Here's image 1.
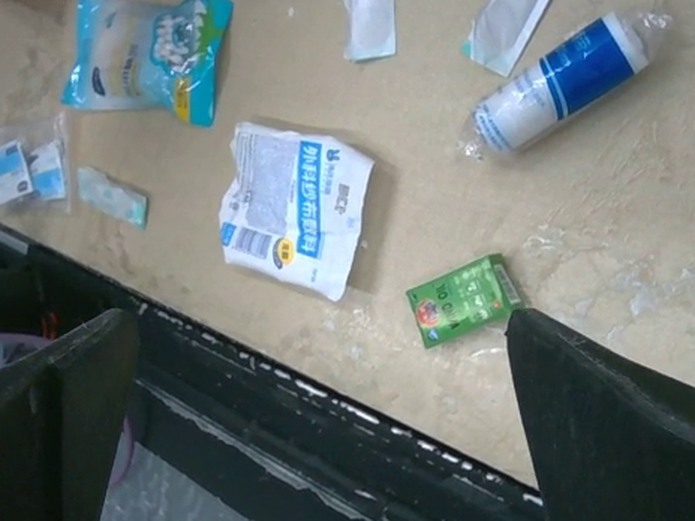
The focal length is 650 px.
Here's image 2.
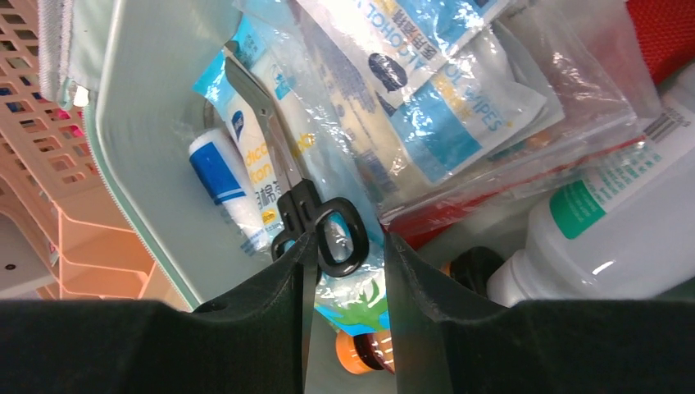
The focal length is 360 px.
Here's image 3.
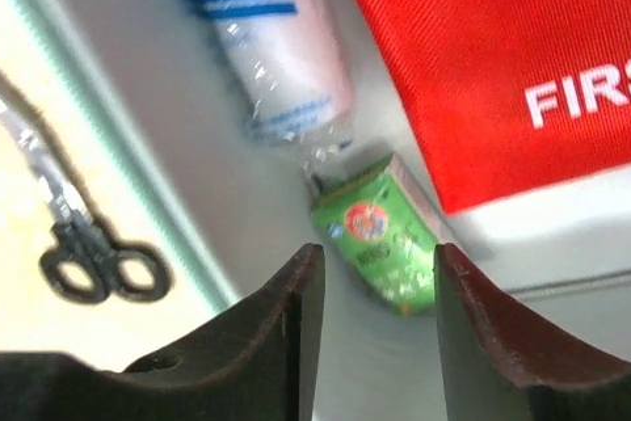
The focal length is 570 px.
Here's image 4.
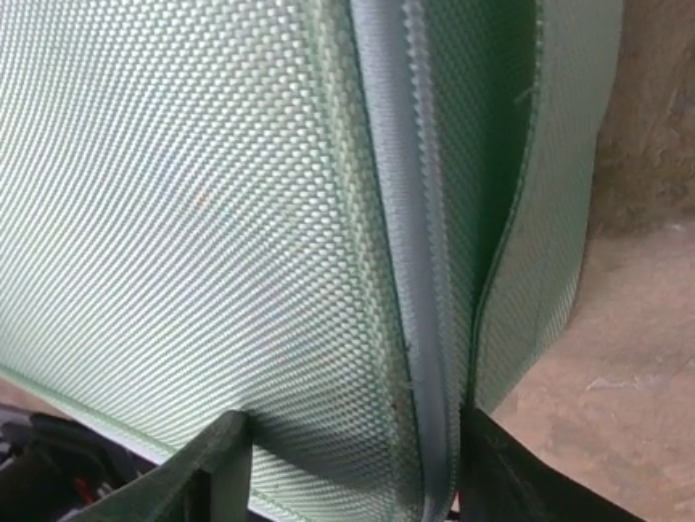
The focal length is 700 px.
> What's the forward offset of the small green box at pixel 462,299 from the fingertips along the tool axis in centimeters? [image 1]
11.8 cm.
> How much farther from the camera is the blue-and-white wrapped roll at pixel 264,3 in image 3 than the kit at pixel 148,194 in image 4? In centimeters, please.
3.6 cm.
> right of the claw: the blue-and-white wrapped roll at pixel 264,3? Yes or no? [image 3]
No.
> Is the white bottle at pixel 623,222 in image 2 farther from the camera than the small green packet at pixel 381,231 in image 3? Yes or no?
No.
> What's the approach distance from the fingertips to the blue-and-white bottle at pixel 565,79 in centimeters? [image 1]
17.1 cm.
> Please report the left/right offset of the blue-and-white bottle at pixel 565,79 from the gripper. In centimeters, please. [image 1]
Right 11.2 cm.
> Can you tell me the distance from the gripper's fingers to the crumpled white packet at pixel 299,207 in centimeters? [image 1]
26.4 cm.
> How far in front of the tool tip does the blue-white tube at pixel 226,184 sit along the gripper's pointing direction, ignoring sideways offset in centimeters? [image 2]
6.5 cm.
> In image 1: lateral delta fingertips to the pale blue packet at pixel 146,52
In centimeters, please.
Left 13.5 cm.
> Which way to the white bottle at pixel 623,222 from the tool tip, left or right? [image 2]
Right.
